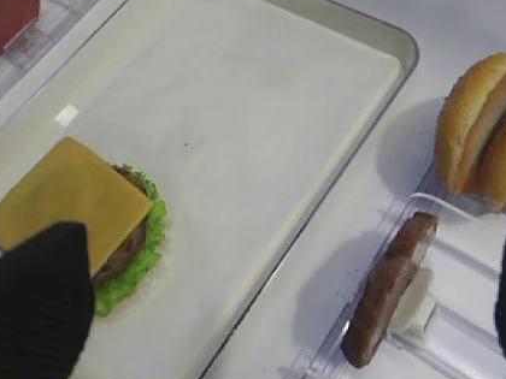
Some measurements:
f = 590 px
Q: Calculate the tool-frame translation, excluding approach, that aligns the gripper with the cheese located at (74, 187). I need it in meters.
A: Left: 0.152 meters; down: 0.110 meters.
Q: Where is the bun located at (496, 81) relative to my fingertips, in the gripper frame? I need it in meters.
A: Right: 0.112 meters; down: 0.026 meters; forward: 0.217 meters.
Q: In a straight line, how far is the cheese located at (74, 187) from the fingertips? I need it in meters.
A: About 0.314 meters.
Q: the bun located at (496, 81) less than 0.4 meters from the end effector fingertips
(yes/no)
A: Yes.
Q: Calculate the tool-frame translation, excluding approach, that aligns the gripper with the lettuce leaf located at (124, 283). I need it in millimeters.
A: Left: 115 millimeters; down: 164 millimeters.
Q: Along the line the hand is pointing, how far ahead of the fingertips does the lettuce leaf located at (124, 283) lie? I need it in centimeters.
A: About 22.0 centimeters.
